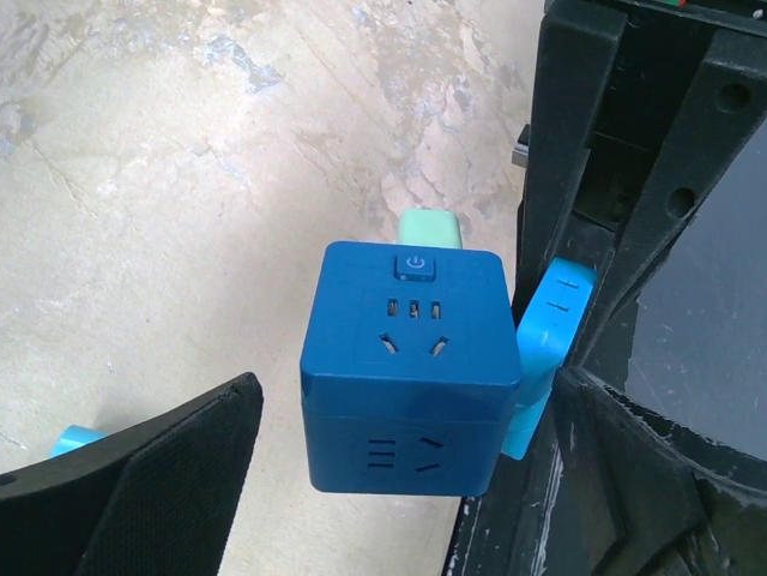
From the fingertips, the distance to the blue cube socket comes to 1.8 centimetres.
